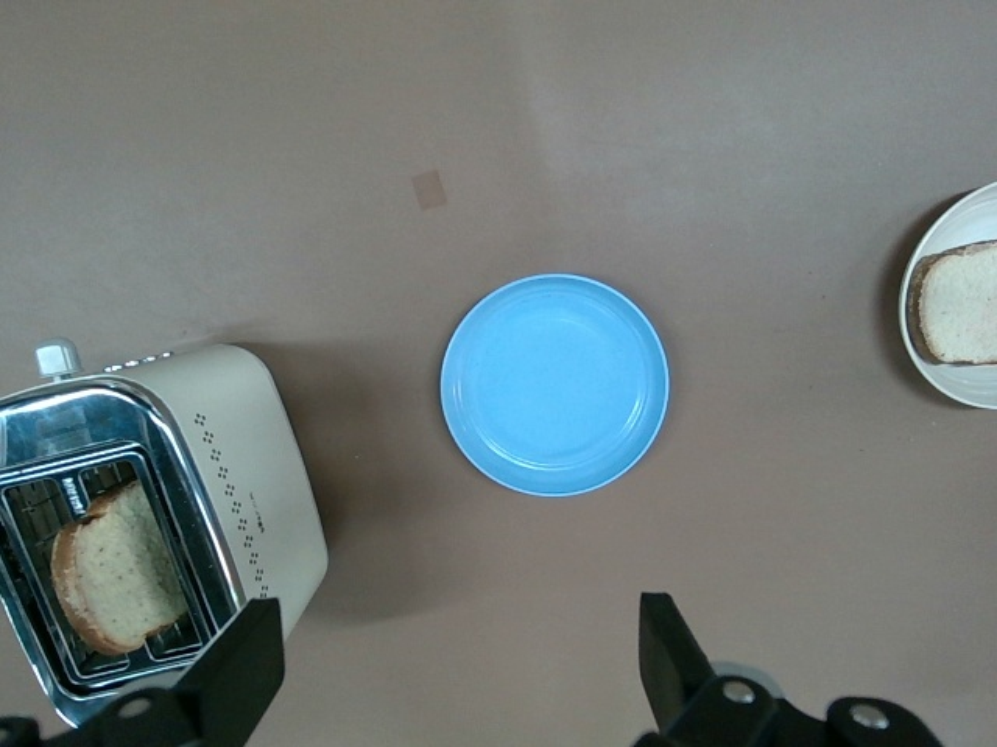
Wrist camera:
Which is smaller in real life, the blue plate at <555, 366> or the bread slice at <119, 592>? -> The bread slice.
Horizontally in the photo, is the path from the blue plate at <555, 366> to the bread slice to the right or to the left? -> Left.
Taking the bread slice as the reference, is the blue plate at <555, 366> farther or closer from the camera's point of view? -> Farther.
